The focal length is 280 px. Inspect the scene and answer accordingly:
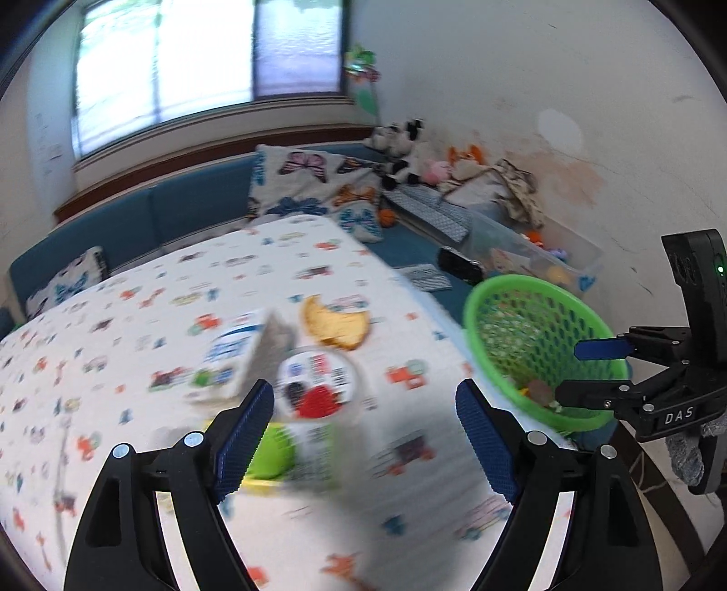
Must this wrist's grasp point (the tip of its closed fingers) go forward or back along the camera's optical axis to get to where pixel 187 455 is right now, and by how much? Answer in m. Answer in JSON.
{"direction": "back", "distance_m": 0.069}

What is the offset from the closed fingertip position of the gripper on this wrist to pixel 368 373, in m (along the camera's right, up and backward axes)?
(0.006, -0.029, -0.143)

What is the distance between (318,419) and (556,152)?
42.01 inches

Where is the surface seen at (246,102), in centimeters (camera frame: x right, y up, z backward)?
(-78.6, 139.3, -138.7)

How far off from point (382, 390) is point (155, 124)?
2090 mm

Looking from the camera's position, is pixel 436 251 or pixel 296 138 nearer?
pixel 436 251

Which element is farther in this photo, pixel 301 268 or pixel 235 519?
pixel 301 268

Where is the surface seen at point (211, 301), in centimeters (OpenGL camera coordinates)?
(-21.1, 1.2, -35.3)

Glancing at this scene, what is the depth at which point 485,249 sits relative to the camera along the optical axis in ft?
2.725

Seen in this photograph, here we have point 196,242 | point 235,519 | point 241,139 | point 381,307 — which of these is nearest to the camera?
point 235,519

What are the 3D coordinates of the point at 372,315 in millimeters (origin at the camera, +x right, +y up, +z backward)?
(12, -8, -338)

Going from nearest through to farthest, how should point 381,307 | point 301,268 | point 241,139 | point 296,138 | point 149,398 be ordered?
point 149,398, point 381,307, point 301,268, point 241,139, point 296,138

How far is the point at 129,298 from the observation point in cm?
35.2

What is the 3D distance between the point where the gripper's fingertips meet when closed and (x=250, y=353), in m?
0.119

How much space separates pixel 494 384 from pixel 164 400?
0.344 m

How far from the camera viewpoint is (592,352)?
0.183 metres

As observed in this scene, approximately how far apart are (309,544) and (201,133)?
2013 millimetres

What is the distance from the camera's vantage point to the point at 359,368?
27.9 centimetres

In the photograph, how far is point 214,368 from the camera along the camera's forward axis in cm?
21.3

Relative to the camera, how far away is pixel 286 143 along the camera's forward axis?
1.301 metres

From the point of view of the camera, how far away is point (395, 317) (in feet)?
1.101

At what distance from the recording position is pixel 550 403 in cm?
37.0

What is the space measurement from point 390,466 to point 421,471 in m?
0.026

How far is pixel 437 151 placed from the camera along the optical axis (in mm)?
1144

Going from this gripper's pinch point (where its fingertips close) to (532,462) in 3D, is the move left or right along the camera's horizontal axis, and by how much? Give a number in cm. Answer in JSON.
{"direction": "right", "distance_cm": 5.0}

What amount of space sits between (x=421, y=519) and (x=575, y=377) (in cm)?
38.4
